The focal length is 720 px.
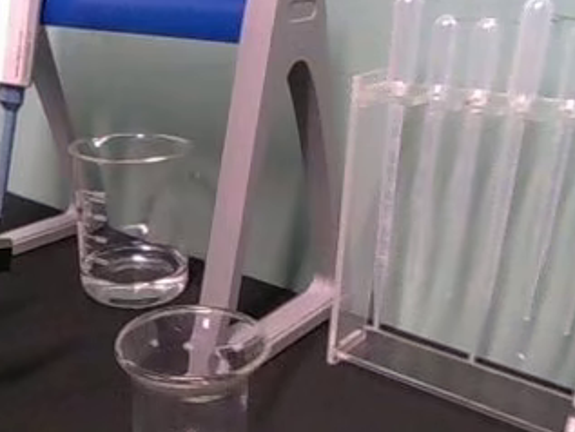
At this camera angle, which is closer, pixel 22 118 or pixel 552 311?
pixel 552 311

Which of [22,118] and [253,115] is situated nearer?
[253,115]

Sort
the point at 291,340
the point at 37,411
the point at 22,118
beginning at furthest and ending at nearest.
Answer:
the point at 22,118, the point at 291,340, the point at 37,411

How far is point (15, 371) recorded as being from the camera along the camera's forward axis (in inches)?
17.35

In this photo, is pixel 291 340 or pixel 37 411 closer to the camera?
pixel 37 411

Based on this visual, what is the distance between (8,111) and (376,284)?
0.29m

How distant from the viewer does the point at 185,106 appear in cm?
60.9

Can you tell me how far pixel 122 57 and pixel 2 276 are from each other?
0.22 meters

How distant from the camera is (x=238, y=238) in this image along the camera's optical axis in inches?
16.64

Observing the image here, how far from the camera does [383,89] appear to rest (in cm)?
42.9

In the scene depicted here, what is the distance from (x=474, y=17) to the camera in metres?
0.45

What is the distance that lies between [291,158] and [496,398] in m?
0.23

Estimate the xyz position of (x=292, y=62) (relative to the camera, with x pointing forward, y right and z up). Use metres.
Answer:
(0.430, 0.002, 0.089)

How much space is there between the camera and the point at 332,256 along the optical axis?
0.54 meters

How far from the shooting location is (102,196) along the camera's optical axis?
511 mm

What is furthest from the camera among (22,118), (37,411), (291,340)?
(22,118)

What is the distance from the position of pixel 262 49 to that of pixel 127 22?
115mm

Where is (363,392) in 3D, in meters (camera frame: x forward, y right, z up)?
(0.449, 0.047, -0.111)

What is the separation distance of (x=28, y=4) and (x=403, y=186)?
0.29m

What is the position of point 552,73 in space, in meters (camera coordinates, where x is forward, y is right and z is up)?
(0.402, 0.137, 0.073)

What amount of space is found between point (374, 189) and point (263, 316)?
0.448 feet

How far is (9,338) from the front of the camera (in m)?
0.48

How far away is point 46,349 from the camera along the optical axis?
469mm
